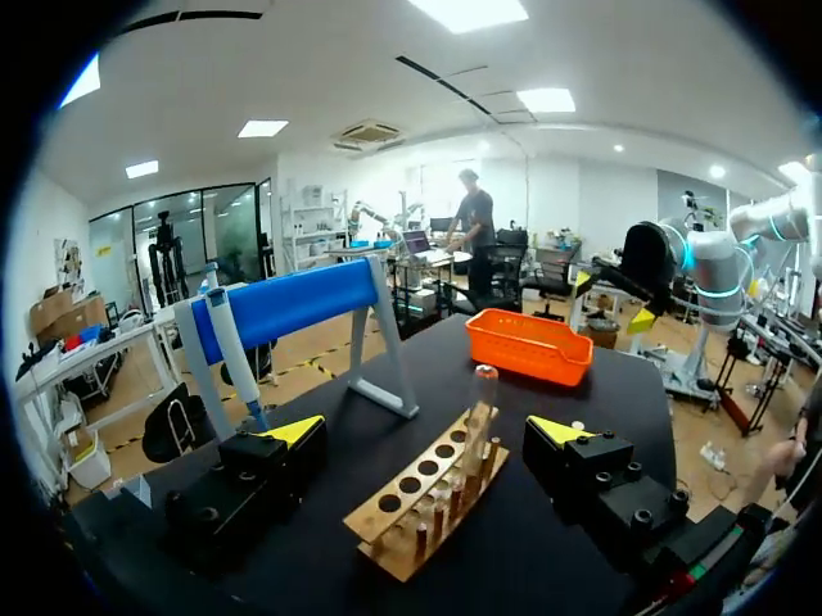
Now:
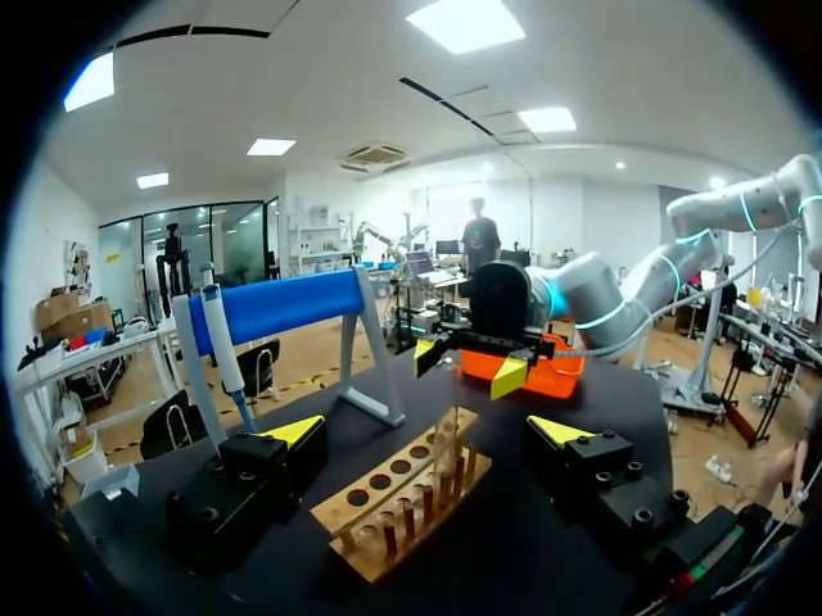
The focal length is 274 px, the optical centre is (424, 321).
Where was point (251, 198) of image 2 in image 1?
[242, 180]
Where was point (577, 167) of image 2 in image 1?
[575, 147]
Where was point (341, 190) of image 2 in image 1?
[334, 169]
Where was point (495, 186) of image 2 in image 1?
[490, 165]
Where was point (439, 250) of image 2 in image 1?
[434, 228]
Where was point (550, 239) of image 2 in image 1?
[546, 218]
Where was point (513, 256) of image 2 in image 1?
[510, 235]
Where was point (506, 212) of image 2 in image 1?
[502, 190]
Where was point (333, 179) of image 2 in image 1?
[326, 158]
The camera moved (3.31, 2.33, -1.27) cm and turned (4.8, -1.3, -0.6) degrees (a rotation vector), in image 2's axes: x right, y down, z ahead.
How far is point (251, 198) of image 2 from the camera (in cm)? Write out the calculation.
Same point in image 1: (242, 180)
Lens distortion: too large to triangulate
Depth by eye ≈ 440.4 cm
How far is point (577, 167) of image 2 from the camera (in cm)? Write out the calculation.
Same point in image 1: (575, 147)
Lens distortion: too large to triangulate
Depth by eye ≈ 349.2 cm
